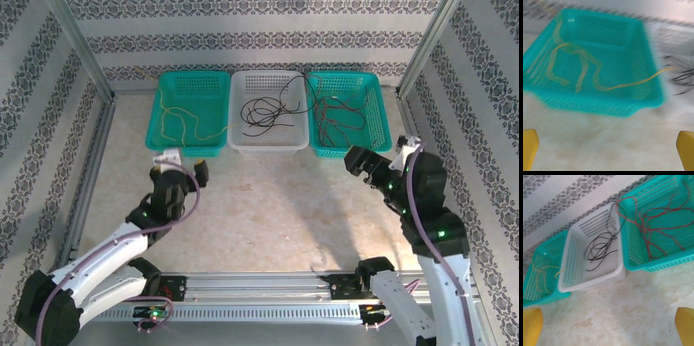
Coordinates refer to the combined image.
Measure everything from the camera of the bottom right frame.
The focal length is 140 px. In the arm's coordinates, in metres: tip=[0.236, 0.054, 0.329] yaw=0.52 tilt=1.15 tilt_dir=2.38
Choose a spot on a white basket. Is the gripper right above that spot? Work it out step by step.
White basket: at (590, 281)
Spot straight below the gripper: (685, 345)
Gap right in the picture ≈ -0.200 m
Gap up in the picture ≈ 0.171 m
Picture right, in the arm's axes = (cos(yaw), sin(yaw)) = (cos(0.52), sin(0.52)) = (0.868, 0.497)
Picture up, in the arm's axes = (-sin(yaw), cos(yaw)) = (-0.497, 0.868)
Move = gap right * picture right + gap up * picture up = -0.200 * (0.868, 0.497) + 0.171 * (-0.497, 0.868) = (-0.259, 0.049) m
Target = tip + move = (0.236, 0.054) + (-0.259, 0.049) = (-0.023, 0.103) m
Length of the move = sqrt((-0.259)^2 + 0.049^2) = 0.264 m
Lined up (within 0.02 m)? 0.264 >= 0.02, so no
